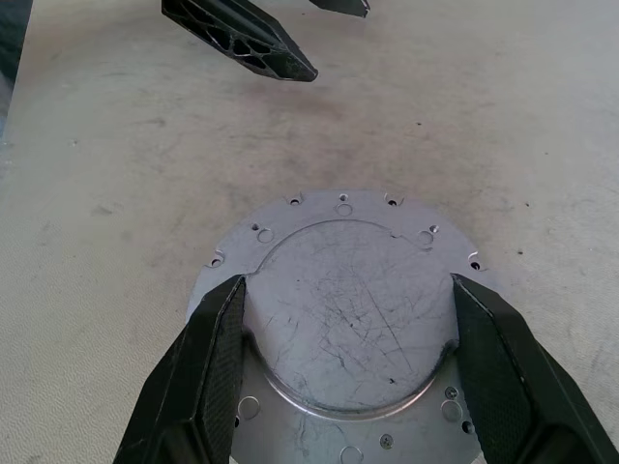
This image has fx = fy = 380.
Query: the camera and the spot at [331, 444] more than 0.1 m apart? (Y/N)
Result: N.
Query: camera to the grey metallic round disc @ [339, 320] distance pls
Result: 0.097 m.
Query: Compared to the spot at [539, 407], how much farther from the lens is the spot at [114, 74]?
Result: 0.144 m.
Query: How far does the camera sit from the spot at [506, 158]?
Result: 0.165 m.
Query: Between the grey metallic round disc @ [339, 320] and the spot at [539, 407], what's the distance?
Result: 0.046 m.
